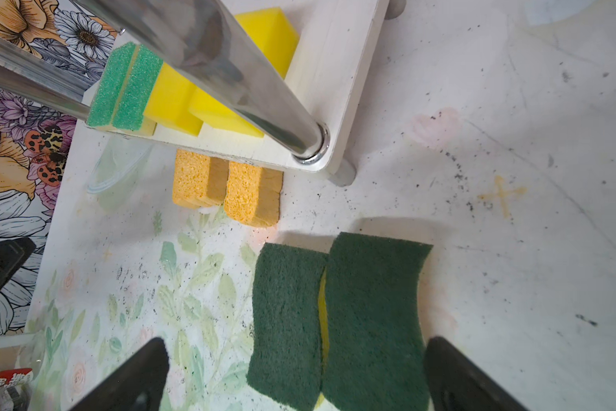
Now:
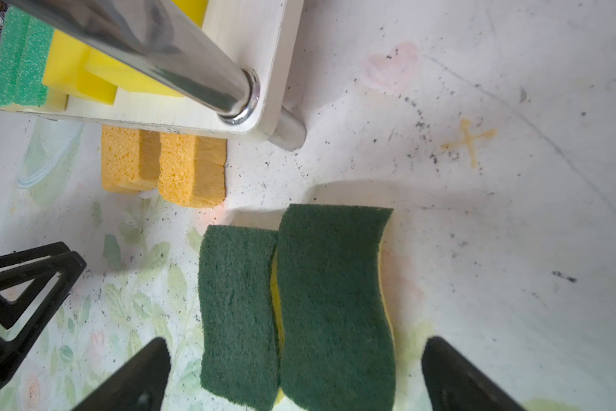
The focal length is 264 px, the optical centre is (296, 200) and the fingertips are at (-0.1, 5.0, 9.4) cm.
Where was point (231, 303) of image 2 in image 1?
[281, 312]
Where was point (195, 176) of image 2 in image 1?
[258, 199]
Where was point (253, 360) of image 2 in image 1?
[298, 364]
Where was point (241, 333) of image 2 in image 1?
[289, 340]
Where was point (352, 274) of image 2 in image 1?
[394, 297]
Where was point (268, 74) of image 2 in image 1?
[337, 128]
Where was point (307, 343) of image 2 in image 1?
[350, 354]
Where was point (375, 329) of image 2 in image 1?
[413, 347]
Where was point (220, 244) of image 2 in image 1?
[275, 259]
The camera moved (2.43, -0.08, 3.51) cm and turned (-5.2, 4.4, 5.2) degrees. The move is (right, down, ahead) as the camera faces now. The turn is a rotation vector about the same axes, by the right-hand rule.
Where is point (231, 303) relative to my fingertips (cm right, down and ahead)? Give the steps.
In image 1: (281, 312)
Lens distortion: small
Without the rotation = (281, 312) rotated by (5.2, -4.4, -5.2) degrees = (270, 287)
Shift in x = 270 - 231 = 39 px
Pixels from centre = 270 - 296 = -26 px
Depth = (focal length · move right - pixels from centre · move ahead) / shift = (264 · 2.43 - (-26) · 3.51) / 39 = (641.52 - (-91.26)) / 39 = 732.78 / 39 = 18.8 cm
Right of the camera ≈ -4.6 cm
Down from the camera ≈ 6.8 cm
From the fingertips = (right, down, depth) - fingertips = (-4.6, 6.8, 18.8) - (-0.1, 5.0, 9.4) = (-4.5, 1.8, 9.4) cm
Would closing now pinch that exact spot? no
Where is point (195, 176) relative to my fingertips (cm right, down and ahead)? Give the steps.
In image 1: (258, 199)
Lens distortion: small
Without the rotation = (258, 199) rotated by (5.2, -4.4, -5.2) degrees = (236, 179)
Shift in x = 236 - 195 = 41 px
Pixels from centre = 236 - 296 = -60 px
Depth = (focal length · move right - pixels from centre · move ahead) / shift = (264 · 2.43 - (-60) · 3.51) / 41 = (641.52 - (-210.6)) / 41 = 852.12 / 41 = 20.8 cm
Right of the camera = (x - centre x) · depth / focal length = (195 - 296) · 20.8 / 264 = -8.0 cm
Down from the camera = (y - centre y) · depth / focal length = (176 - 200) · 20.8 / 264 = -1.9 cm
From the fingertips = (right, down, depth) - fingertips = (-8.0, -1.9, 20.8) - (-0.1, 5.0, 9.4) = (-7.9, -6.9, 11.4) cm
Would closing now pinch that exact spot? no
